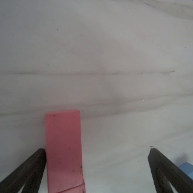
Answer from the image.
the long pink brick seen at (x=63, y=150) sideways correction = left: 1 in
